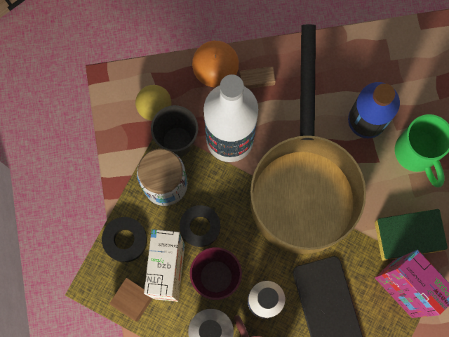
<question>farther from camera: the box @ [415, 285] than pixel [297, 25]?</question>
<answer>No</answer>
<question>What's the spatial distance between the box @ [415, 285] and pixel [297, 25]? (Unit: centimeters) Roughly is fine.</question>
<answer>I'd say 113 centimetres.</answer>
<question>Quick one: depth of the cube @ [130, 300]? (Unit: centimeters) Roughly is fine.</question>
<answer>131 centimetres from the camera.</answer>
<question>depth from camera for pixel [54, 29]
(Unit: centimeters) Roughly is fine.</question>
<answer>Maybe 218 centimetres.</answer>
